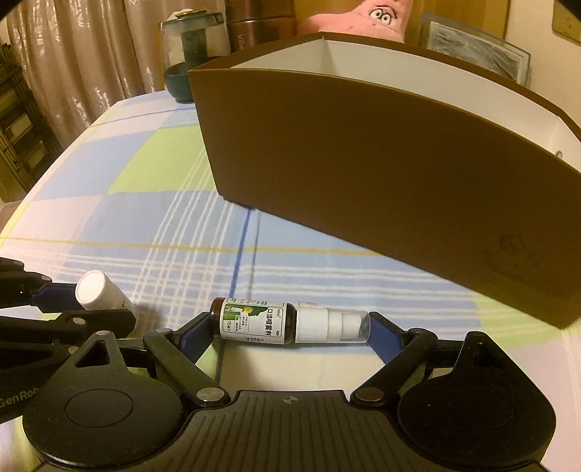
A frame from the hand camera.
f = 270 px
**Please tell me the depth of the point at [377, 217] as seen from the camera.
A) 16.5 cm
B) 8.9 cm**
A) 16.5 cm

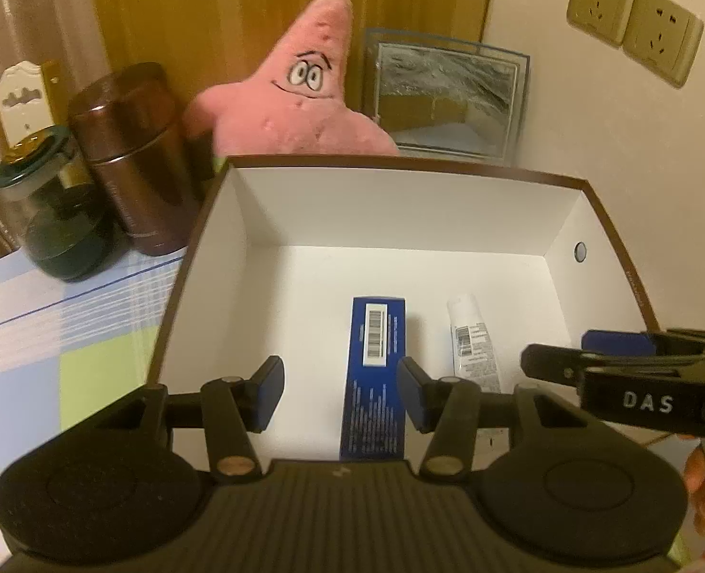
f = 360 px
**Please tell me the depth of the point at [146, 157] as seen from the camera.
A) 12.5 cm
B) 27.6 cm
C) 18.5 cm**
B) 27.6 cm

